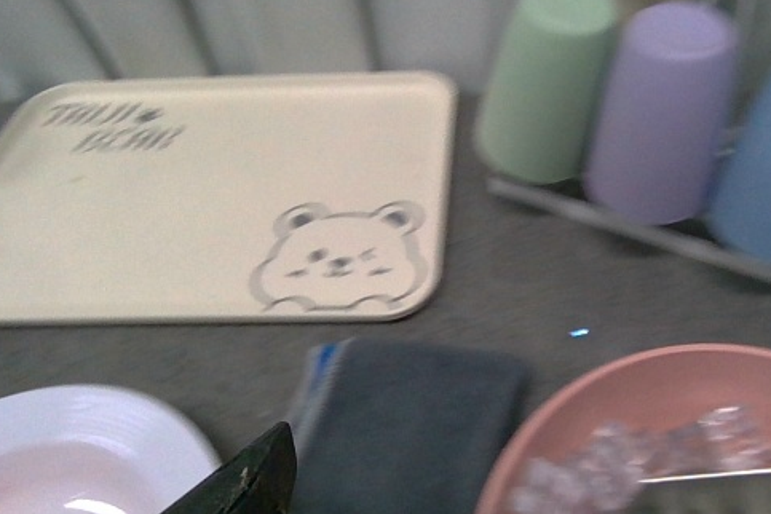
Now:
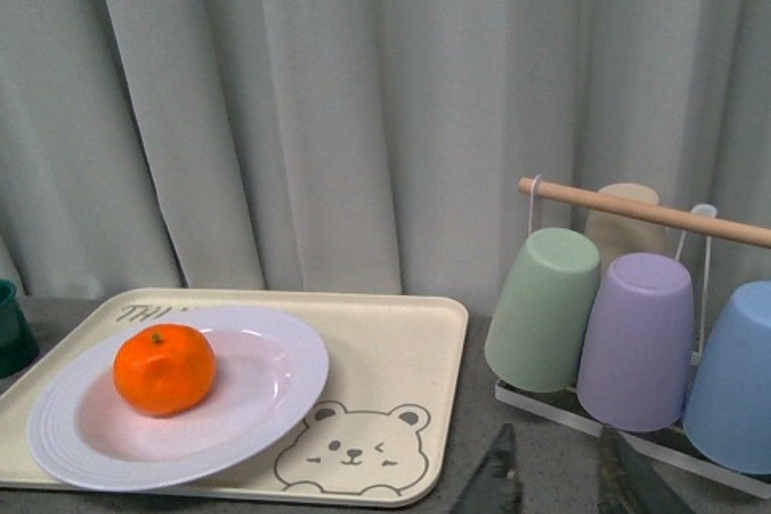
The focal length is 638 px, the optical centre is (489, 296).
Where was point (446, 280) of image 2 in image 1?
[424, 48]
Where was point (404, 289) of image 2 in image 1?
[376, 62]
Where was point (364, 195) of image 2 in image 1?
out of view
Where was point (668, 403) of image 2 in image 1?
[698, 190]
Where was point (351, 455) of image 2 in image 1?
[337, 266]
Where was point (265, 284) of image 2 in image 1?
[211, 68]
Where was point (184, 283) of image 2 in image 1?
[114, 74]
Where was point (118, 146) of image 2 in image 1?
out of view
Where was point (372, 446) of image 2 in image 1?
[358, 253]
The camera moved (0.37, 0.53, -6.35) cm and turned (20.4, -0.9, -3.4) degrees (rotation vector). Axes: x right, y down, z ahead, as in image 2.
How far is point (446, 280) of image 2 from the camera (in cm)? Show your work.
Same point in image 1: (424, 48)
Lens distortion: small
With the camera's turn undone = (424, 48) rotated by (-20.4, 0.9, 3.4) degrees = (446, 284)
Shift in y = 284 − 280 = 4 px, too small to triangulate
Depth ≈ 66.0 cm
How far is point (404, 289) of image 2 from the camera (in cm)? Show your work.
Same point in image 1: (376, 62)
Lens distortion: small
With the camera's turn undone = (376, 62) rotated by (-20.4, 0.9, 3.4) degrees = (400, 294)
Shift in y = 294 − 289 = 5 px, too small to triangulate
Depth ≈ 67.9 cm
